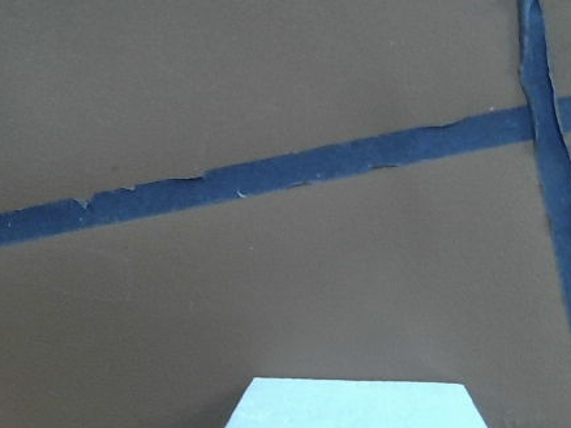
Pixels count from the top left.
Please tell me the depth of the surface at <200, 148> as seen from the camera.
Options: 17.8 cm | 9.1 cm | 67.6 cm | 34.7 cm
17.8 cm
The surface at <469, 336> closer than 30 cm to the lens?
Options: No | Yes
Yes
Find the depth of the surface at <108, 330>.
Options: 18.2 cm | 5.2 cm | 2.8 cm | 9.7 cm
18.2 cm
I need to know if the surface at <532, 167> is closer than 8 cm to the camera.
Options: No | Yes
No
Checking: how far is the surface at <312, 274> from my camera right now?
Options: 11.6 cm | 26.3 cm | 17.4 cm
17.4 cm
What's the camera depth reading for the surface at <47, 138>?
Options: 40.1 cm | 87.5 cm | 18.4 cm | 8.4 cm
18.4 cm
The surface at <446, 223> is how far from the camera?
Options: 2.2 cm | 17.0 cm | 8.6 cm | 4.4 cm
17.0 cm
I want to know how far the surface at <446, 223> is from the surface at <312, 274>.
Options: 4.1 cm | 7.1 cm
4.1 cm
